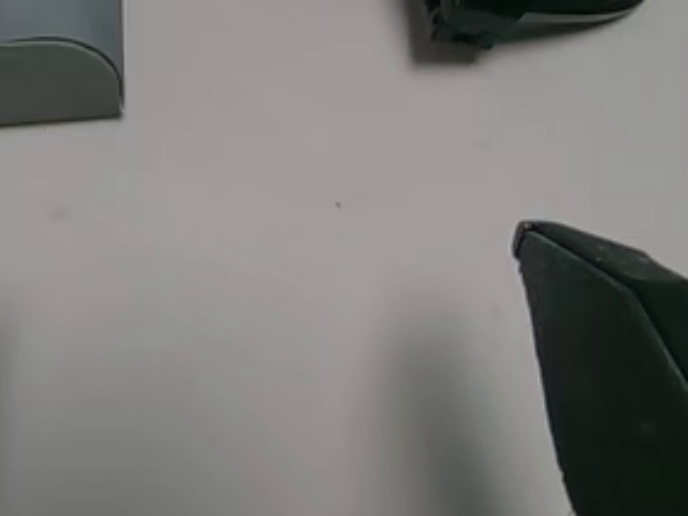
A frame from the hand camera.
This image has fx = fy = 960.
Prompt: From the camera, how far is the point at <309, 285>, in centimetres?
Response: 16.9 centimeters

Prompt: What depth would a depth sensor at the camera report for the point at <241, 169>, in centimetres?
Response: 17.9 centimeters

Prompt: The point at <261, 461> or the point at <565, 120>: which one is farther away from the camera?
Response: the point at <565, 120>

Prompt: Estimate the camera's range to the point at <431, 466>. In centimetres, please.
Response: 15.7 centimeters

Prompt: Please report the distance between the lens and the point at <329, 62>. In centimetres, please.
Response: 19.1 centimeters

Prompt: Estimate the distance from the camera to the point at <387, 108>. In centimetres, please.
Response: 18.6 centimeters

